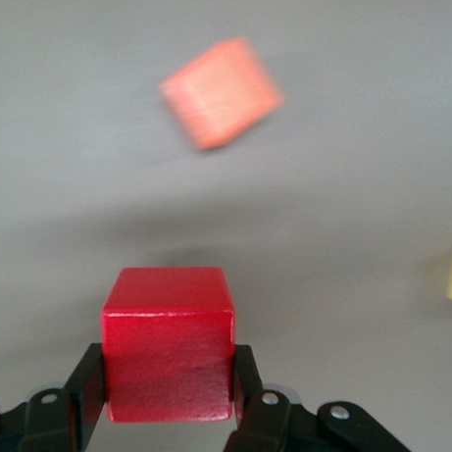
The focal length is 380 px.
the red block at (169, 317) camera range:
143 mm
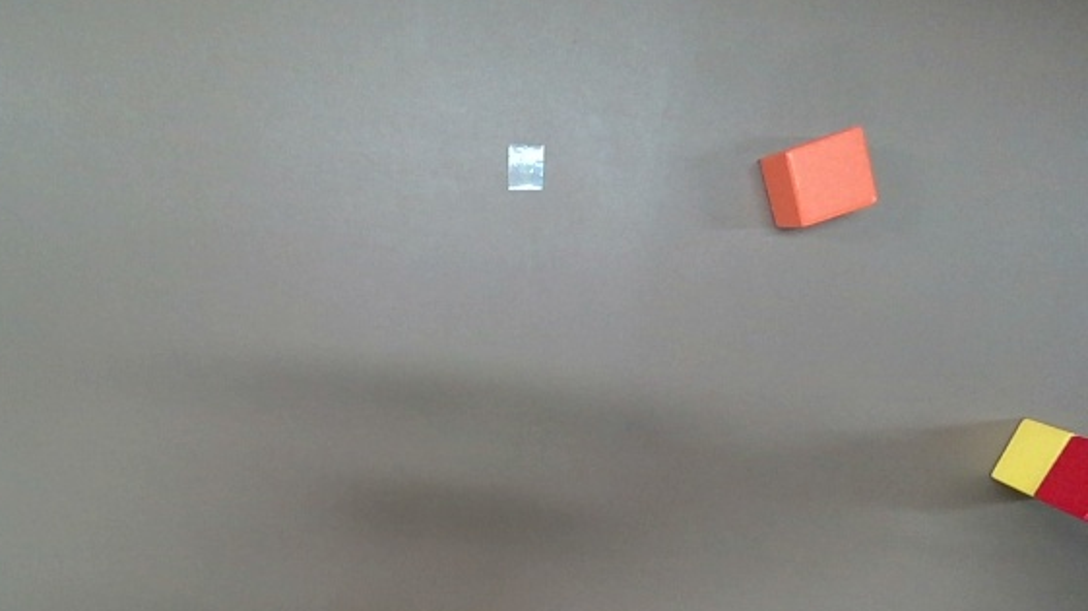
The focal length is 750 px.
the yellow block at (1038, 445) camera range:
532 mm
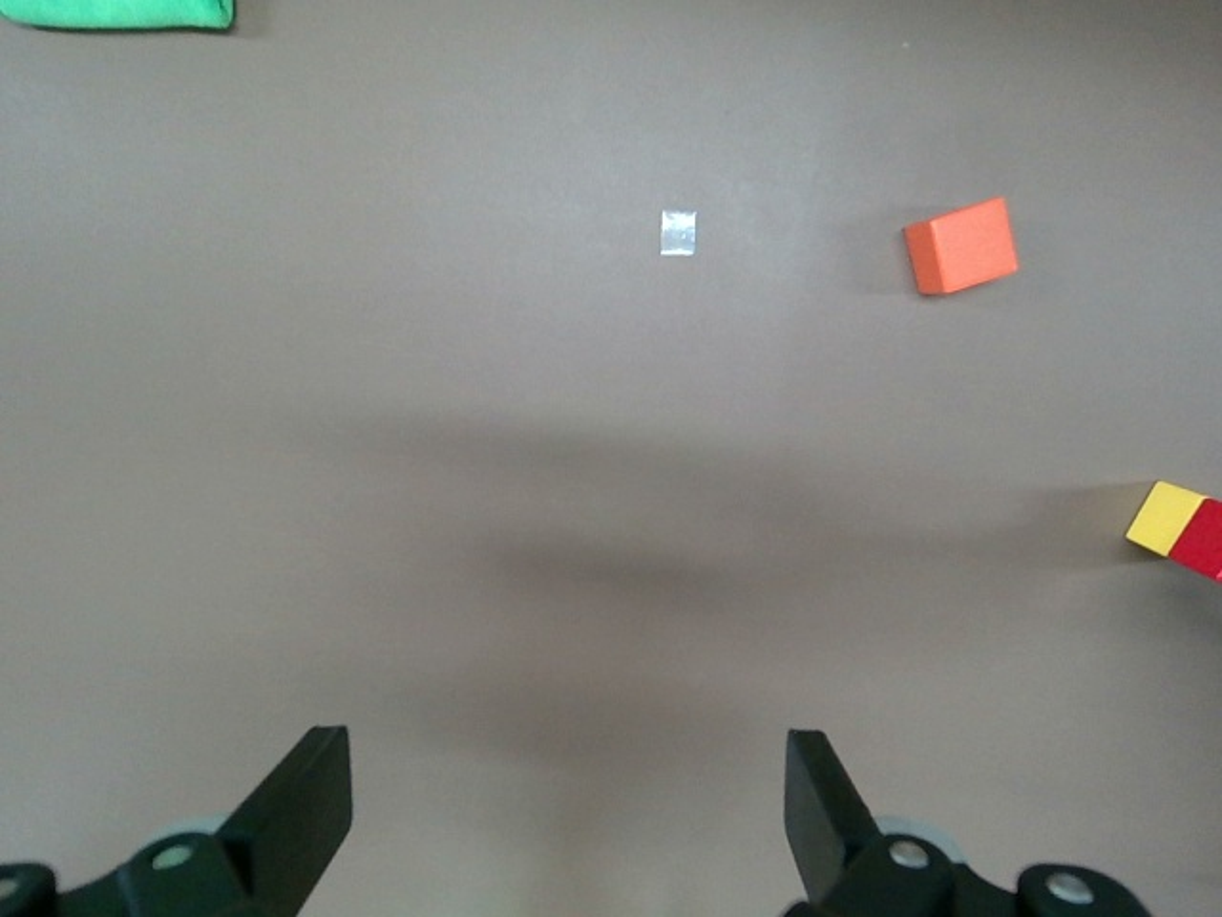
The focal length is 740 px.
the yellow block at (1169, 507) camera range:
543 mm
